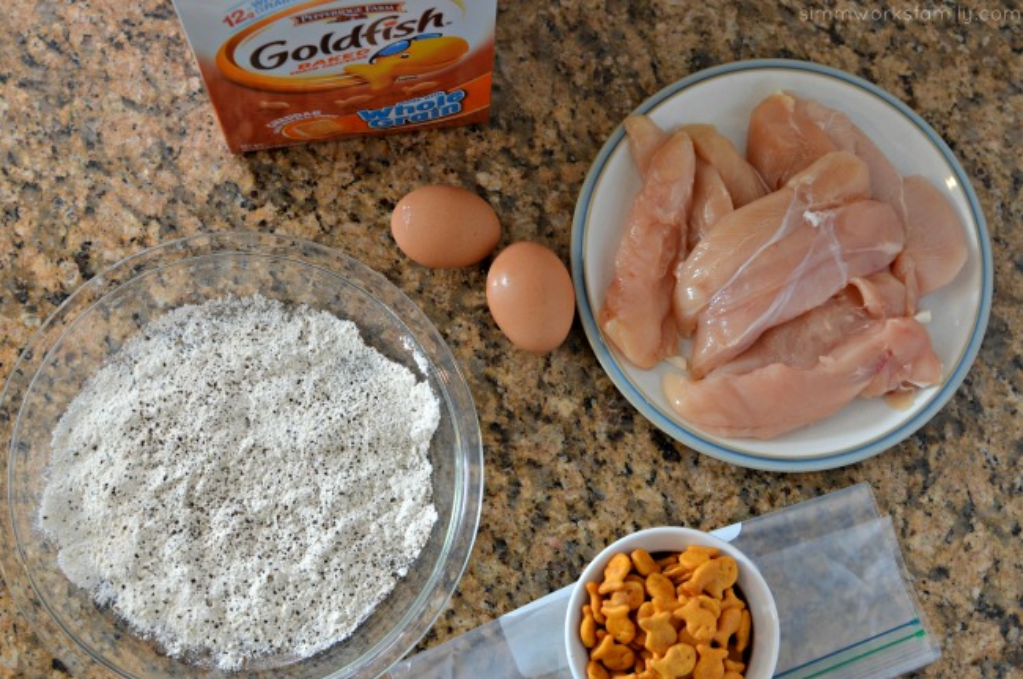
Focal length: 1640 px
Question: how wide the brown egg at [531, 296] is? In centimetres, please. Leave out the unit.
Answer: 4.2

Question: Width across the white ceramic plate, please. In centimetres, please. Leave out the unit.
Answer: 22.0

Question: For this image, determine the depth of the pile of raw chicken at [778, 270]. In centimetres, please. Leave out the unit.
Answer: 83.3

Question: How far away from the viewer does the white ceramic plate sit? In centimetres, please. Leave out the unit.
Answer: 87.3

Question: how wide the pile of raw chicken at [778, 270] is? In centimetres, please. Leave out the unit.
Answer: 17.4

